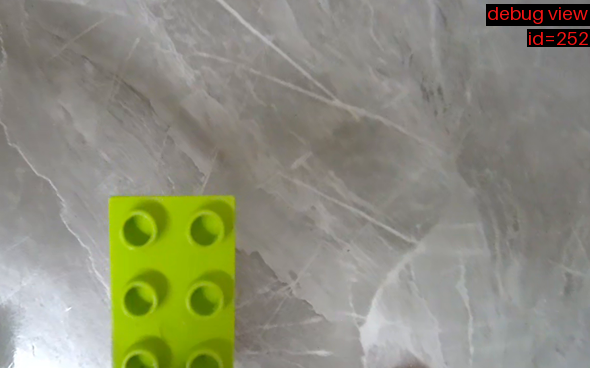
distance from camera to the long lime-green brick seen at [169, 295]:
4.1 inches
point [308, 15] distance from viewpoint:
8.4 inches
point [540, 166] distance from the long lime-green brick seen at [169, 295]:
7.6 inches
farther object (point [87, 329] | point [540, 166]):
point [540, 166]
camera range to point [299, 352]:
8.3 inches
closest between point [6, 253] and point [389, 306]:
point [6, 253]
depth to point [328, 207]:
8.5 inches
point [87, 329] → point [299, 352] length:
4.0 inches
